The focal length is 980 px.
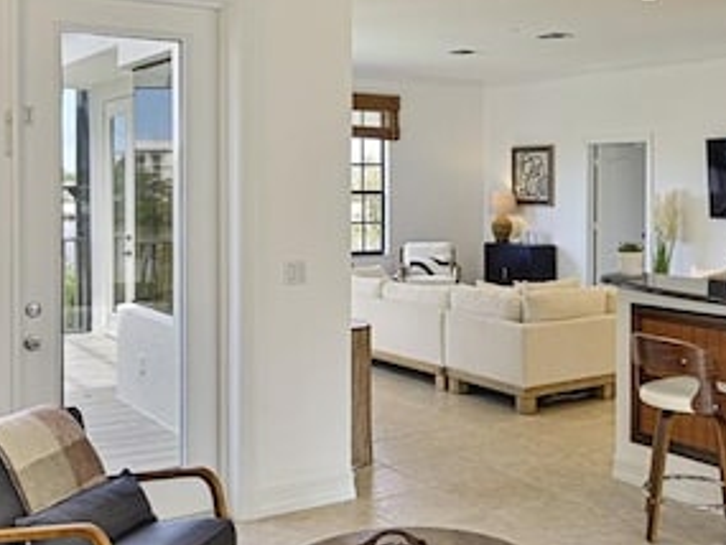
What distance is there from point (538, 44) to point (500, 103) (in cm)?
309

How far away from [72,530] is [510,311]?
4.42 m

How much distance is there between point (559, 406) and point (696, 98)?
4.05 metres

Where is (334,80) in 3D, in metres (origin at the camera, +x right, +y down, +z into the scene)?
(-0.13, -0.92, 4.73)

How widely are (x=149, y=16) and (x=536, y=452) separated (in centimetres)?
320

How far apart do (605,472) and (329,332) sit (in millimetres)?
1735

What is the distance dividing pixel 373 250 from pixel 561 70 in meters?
2.93

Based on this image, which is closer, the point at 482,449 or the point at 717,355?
the point at 717,355

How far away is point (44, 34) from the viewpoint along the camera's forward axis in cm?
417

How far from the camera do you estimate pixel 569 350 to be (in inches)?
269

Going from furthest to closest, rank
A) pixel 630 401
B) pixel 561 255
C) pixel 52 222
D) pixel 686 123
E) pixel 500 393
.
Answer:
1. pixel 561 255
2. pixel 686 123
3. pixel 500 393
4. pixel 630 401
5. pixel 52 222

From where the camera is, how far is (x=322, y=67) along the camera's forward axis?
15.4 ft

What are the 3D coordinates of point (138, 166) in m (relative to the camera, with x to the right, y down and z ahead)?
(-1.00, -0.48, 4.51)

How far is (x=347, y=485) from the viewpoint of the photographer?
15.9 ft

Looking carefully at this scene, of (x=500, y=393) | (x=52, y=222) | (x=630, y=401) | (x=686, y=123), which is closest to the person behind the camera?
(x=52, y=222)

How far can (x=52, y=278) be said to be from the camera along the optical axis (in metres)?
4.24

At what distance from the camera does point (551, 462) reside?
548cm

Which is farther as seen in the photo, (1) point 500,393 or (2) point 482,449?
(1) point 500,393

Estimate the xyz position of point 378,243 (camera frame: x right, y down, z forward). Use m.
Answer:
(0.19, -0.34, 11.38)

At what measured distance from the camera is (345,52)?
4.77 meters

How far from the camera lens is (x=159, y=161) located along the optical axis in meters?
4.54

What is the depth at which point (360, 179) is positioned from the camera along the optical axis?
11280 millimetres

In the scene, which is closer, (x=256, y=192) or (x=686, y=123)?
(x=256, y=192)
